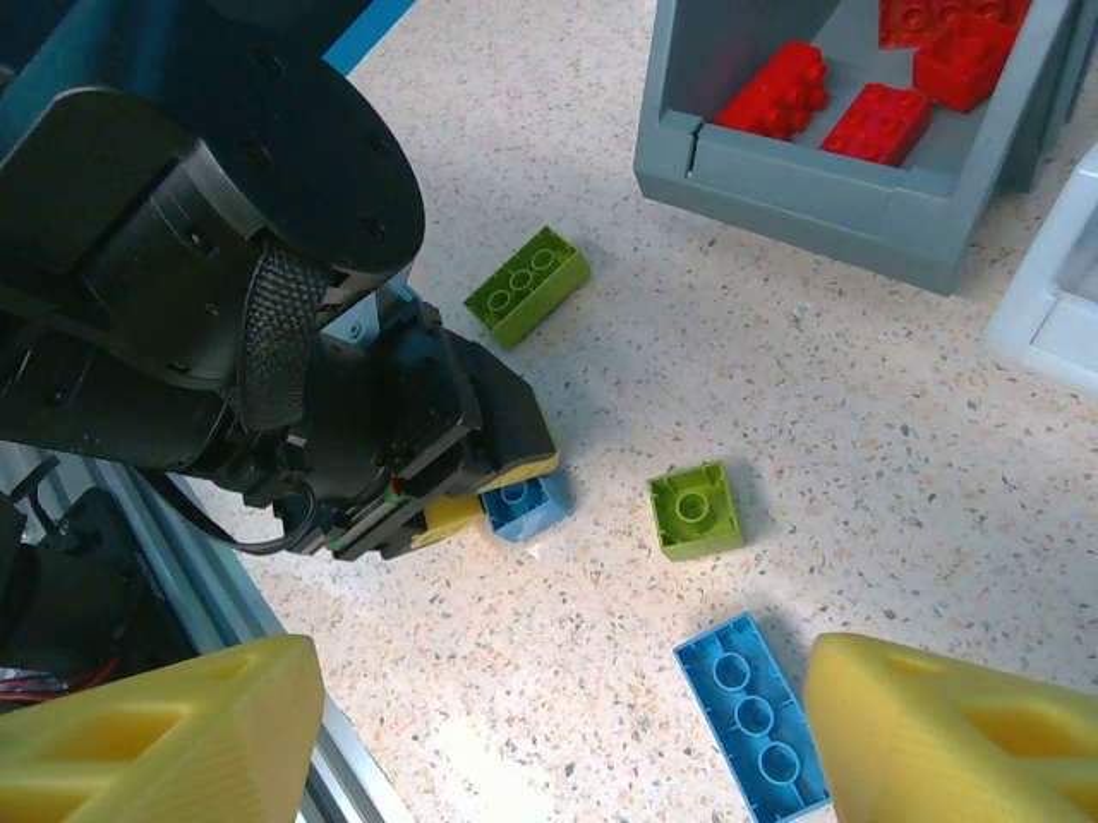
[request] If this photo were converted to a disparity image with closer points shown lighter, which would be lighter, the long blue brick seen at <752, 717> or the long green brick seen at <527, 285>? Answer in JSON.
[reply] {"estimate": "the long blue brick"}
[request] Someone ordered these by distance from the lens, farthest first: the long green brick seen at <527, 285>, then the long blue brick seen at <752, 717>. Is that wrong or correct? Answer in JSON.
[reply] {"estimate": "correct"}
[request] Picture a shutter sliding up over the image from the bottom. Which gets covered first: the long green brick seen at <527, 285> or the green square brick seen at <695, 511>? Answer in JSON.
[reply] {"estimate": "the green square brick"}
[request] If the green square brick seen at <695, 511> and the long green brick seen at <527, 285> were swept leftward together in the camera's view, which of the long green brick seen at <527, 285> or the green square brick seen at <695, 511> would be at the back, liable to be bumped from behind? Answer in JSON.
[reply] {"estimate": "the green square brick"}
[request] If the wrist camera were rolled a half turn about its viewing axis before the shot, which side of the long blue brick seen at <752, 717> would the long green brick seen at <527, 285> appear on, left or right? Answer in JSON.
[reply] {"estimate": "right"}
